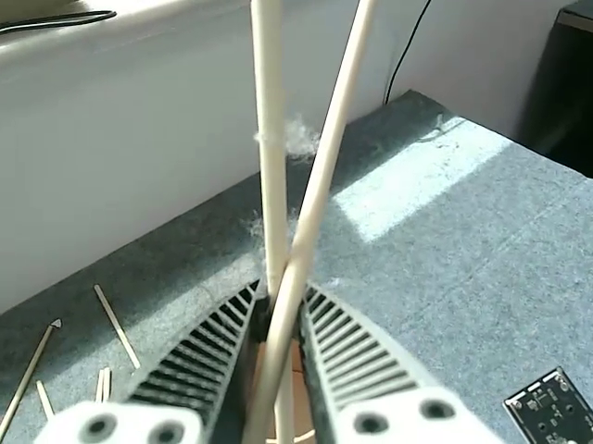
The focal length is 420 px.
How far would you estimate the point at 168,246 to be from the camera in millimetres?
521

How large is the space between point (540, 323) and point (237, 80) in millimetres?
423

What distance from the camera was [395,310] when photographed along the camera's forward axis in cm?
44.7

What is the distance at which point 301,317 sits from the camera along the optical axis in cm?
11.8

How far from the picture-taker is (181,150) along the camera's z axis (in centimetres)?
49.7

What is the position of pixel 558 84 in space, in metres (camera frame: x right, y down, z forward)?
(0.808, -0.425, 1.290)

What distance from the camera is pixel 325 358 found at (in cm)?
9.7

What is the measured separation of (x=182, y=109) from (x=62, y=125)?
123mm

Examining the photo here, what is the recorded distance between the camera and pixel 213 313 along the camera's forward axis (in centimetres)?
11.3

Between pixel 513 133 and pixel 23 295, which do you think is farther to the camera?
pixel 513 133

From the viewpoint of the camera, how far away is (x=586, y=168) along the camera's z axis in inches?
57.78

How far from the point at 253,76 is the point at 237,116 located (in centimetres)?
5.2

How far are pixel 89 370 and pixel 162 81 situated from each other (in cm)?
29.9

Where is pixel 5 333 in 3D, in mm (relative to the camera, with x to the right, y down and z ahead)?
(-310, 119, 445)

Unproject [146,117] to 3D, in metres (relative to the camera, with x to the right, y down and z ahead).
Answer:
(-0.158, -0.111, 0.443)

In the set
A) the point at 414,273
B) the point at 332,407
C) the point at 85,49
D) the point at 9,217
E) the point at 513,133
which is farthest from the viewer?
the point at 513,133

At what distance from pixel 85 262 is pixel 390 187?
1.315ft

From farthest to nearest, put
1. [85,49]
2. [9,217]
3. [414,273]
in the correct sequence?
[414,273] → [9,217] → [85,49]

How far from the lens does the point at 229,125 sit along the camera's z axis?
522 millimetres

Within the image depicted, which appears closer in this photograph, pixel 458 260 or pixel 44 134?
pixel 44 134

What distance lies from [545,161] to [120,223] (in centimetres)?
58.3

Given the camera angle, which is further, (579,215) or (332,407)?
(579,215)

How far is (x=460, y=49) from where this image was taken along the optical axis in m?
0.789
